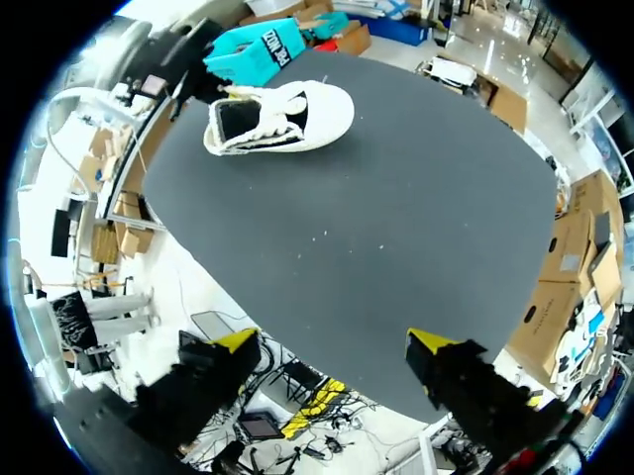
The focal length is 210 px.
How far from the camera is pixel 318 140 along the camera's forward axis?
238 millimetres

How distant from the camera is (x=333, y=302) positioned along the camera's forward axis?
1.137 feet

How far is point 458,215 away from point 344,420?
1.337 metres

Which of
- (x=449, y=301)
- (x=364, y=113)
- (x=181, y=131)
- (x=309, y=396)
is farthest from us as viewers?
(x=309, y=396)

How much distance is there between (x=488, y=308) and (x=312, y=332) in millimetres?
330

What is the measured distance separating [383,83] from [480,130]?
0.252m

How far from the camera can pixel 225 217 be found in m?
0.405

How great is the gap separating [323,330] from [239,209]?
0.292 meters

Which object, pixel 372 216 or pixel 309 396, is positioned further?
pixel 309 396

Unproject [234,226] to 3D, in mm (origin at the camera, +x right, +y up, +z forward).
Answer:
(-201, 56, 397)

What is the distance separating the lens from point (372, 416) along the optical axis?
1.009 meters

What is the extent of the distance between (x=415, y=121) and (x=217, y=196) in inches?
18.31

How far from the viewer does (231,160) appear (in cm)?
41.6

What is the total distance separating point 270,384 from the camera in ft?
2.931

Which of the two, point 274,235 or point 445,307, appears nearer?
point 445,307

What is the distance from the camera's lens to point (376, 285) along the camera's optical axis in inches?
13.19

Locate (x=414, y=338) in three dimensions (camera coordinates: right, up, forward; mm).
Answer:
(42, -43, 93)

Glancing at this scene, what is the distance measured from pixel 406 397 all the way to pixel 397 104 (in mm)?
601

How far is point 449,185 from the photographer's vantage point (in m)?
0.323

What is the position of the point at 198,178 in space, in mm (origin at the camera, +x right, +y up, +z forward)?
(-344, 194, 436)

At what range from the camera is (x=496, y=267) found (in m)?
0.295

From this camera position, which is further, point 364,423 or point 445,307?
point 364,423

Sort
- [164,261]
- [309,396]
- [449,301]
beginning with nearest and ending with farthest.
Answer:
1. [449,301]
2. [309,396]
3. [164,261]
